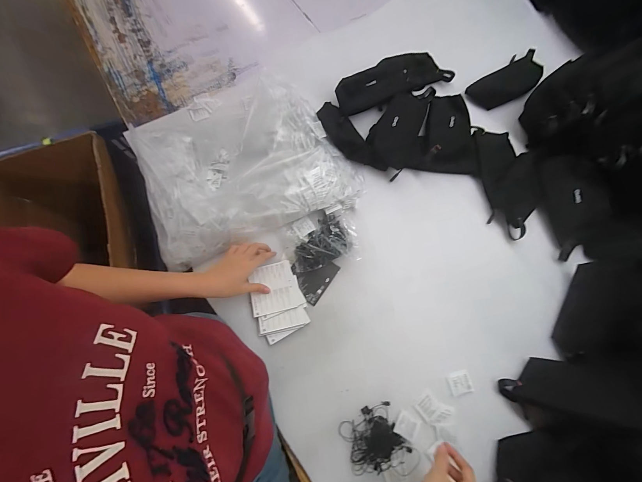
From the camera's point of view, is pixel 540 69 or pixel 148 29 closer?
pixel 540 69

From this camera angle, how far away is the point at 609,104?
1.784ft

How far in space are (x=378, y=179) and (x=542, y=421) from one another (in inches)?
21.77

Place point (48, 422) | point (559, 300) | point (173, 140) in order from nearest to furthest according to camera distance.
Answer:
point (48, 422)
point (559, 300)
point (173, 140)

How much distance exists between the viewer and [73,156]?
39.15 inches

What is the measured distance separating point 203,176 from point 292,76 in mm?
522

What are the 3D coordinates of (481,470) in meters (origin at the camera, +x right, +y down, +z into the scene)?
(0.274, 0.391, 0.486)

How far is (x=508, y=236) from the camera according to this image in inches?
24.57

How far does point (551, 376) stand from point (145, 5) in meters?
1.422

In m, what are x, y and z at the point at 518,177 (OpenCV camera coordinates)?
(0.439, -0.142, 0.634)

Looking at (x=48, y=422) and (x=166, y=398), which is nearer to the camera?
(x=48, y=422)

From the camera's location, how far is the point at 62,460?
0.559 feet

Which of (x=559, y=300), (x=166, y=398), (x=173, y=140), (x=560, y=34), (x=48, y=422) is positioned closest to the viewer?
(x=48, y=422)

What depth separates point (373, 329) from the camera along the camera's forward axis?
58.2 cm

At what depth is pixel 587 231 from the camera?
0.581m

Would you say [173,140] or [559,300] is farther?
[173,140]

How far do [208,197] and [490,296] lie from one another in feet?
2.044

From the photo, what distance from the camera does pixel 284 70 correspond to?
914 mm

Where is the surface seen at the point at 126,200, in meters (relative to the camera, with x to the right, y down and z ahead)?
(-0.804, -0.167, 1.182)

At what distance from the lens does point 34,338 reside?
0.190 metres

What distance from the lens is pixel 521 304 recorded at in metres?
0.584

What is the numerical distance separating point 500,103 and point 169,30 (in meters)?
0.974

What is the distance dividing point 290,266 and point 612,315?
1.989 ft
